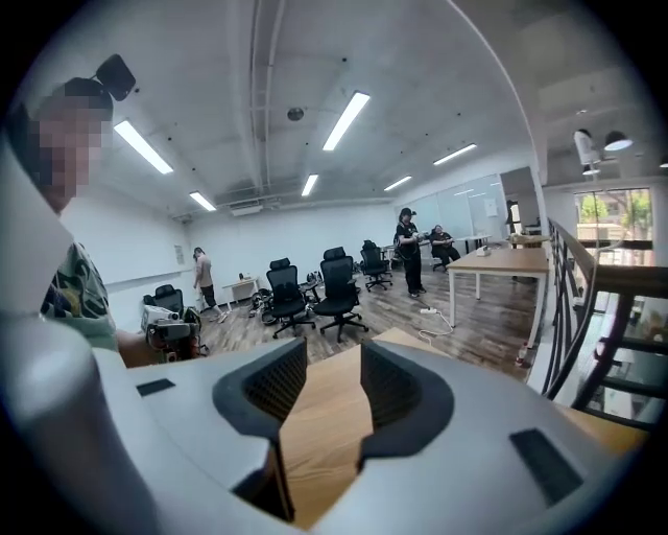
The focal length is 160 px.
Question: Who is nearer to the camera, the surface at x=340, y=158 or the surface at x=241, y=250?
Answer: the surface at x=340, y=158

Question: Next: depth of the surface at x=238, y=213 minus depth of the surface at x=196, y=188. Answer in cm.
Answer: 131cm

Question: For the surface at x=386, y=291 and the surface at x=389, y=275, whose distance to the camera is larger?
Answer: the surface at x=389, y=275

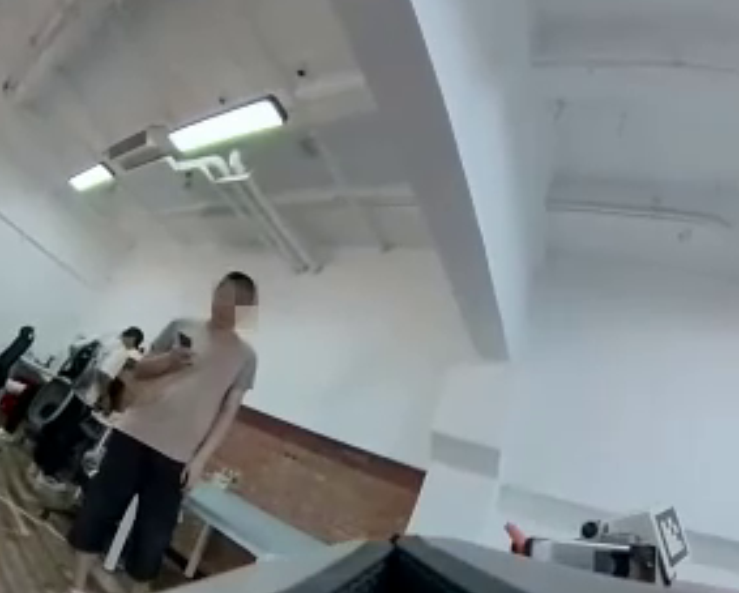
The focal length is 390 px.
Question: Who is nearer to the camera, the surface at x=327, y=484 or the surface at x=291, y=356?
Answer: the surface at x=327, y=484

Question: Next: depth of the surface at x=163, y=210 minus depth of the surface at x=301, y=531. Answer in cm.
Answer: 227cm

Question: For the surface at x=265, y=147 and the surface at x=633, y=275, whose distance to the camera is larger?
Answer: the surface at x=265, y=147

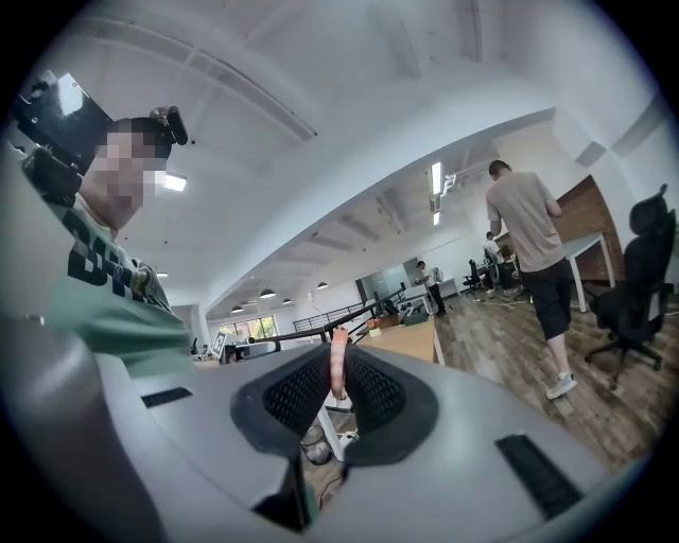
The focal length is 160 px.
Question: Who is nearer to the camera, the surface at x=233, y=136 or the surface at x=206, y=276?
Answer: the surface at x=233, y=136

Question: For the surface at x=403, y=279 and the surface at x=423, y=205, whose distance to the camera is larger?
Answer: the surface at x=403, y=279

